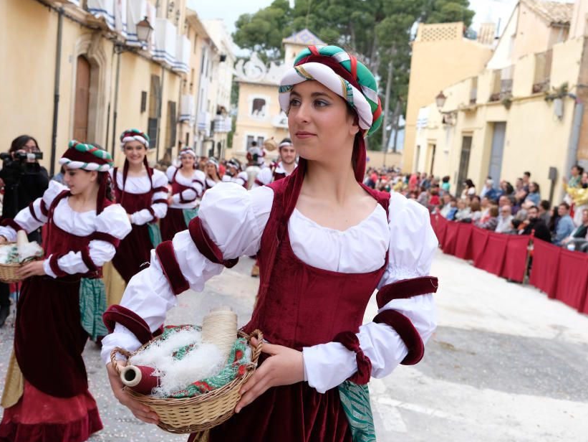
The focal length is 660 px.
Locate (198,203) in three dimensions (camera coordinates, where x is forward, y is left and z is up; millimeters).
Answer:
(10806, 1564, 285)

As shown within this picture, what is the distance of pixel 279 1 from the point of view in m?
56.5

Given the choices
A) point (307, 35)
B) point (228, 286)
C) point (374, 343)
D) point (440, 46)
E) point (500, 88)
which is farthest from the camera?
point (307, 35)

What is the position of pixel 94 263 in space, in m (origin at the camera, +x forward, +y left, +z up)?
(4.08, 1.23, -0.26)

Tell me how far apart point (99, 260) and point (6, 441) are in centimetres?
124

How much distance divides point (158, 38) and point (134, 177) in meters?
14.0

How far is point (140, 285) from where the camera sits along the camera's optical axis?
203 cm

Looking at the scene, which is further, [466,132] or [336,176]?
[466,132]

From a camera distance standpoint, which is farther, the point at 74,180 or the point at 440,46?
the point at 440,46

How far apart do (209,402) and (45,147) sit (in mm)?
12226

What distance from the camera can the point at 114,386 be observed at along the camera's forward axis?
72.9 inches

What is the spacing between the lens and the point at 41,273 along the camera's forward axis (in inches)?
159

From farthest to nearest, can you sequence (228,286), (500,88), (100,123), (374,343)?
(500,88) > (100,123) > (228,286) > (374,343)

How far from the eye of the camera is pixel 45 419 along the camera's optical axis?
13.3 ft

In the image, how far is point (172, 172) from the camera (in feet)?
32.9

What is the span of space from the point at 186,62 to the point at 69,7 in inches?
408

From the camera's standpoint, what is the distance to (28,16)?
1138cm

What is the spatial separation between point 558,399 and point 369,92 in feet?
14.8

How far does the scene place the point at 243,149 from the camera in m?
50.5

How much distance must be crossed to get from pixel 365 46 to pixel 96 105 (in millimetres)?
36644

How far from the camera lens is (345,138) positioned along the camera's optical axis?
2.21 m

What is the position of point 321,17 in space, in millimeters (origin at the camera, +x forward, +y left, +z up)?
(51219, -2100, 15651)

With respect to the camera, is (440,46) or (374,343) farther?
(440,46)
